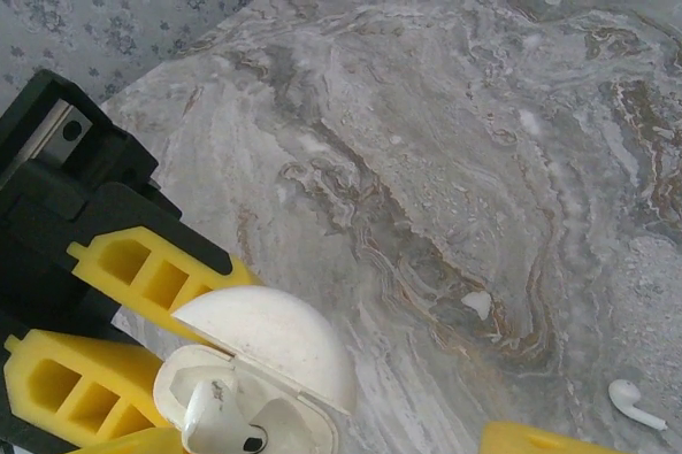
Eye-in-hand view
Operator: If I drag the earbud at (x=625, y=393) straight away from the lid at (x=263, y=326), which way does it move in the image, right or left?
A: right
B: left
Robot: A: right
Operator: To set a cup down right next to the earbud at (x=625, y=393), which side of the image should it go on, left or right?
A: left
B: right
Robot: B: right
